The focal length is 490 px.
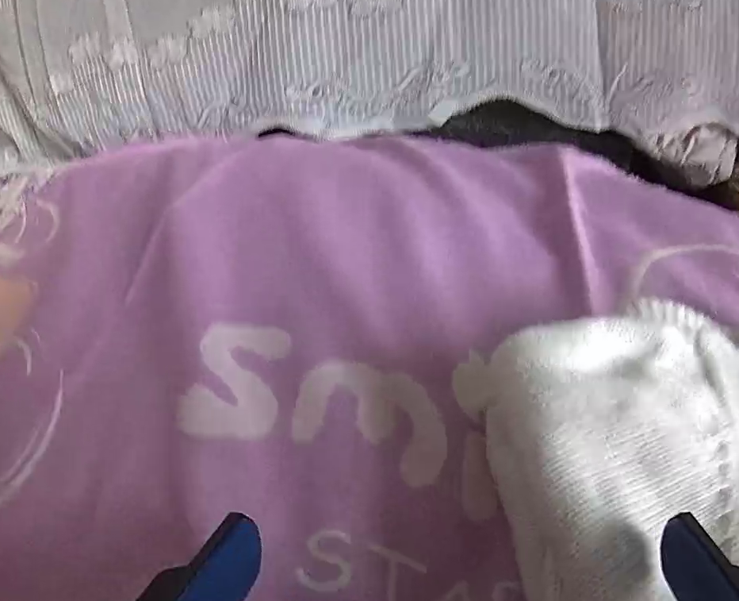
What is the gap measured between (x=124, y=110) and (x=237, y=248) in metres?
0.372

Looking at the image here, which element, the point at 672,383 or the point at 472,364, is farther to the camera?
the point at 472,364

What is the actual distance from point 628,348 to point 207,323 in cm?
18.1

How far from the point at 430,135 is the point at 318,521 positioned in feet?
1.356

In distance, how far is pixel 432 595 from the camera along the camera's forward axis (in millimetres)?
130

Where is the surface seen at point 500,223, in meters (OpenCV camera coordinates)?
(0.080, -0.050, 0.297)

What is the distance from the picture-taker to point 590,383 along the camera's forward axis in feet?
0.440

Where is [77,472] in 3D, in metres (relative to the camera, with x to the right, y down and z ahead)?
(-0.121, 0.061, 0.162)

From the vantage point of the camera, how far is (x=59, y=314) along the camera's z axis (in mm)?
252

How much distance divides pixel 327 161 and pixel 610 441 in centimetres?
30.8

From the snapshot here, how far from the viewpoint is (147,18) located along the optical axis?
0.434m

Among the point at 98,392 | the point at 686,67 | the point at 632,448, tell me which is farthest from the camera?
the point at 686,67

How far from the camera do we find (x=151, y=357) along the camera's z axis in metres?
0.211

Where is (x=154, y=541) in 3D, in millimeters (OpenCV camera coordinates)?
(-75, 75, 137)

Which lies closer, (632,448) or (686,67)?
(632,448)

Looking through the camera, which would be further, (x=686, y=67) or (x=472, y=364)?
(x=686, y=67)

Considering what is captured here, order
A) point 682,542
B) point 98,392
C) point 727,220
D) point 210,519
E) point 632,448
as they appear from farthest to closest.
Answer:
point 727,220 → point 98,392 → point 210,519 → point 632,448 → point 682,542

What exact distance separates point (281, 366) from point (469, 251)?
129 millimetres

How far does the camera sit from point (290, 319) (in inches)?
8.90

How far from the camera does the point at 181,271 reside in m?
0.260

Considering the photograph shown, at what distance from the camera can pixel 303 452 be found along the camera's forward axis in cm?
16.7

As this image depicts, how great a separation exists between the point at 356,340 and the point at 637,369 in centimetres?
11.9

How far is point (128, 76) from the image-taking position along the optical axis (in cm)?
47.2
